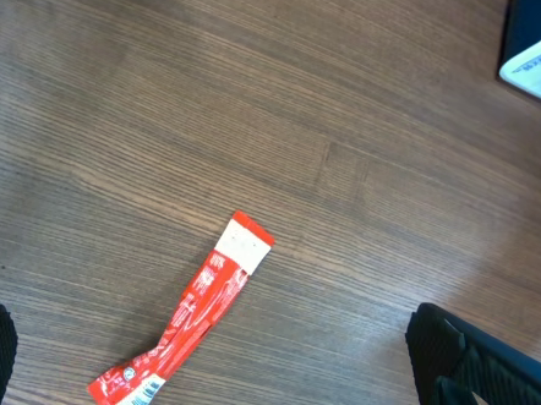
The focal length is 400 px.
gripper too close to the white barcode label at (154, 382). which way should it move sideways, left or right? Right.
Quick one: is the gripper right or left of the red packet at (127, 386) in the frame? Right.
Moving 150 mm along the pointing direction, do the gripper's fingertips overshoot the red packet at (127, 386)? Yep.
